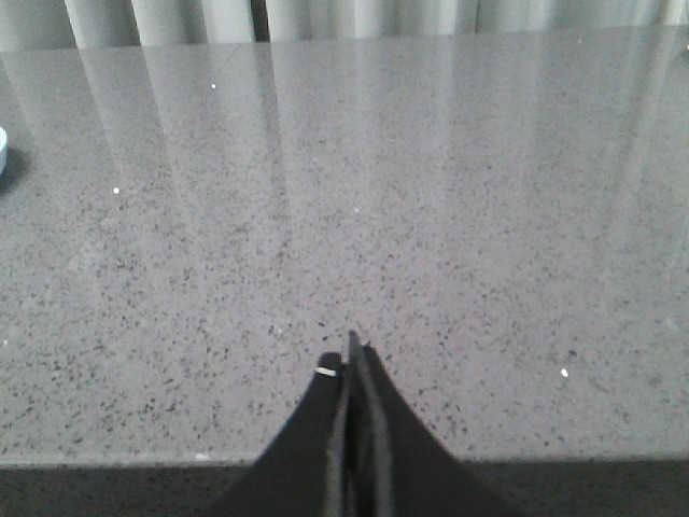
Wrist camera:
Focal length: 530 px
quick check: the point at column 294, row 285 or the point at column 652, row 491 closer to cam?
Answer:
the point at column 652, row 491
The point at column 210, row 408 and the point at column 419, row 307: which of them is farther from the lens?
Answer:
the point at column 419, row 307
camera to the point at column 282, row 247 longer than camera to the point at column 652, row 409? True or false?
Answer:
true
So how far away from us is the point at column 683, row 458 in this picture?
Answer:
16.8 cm
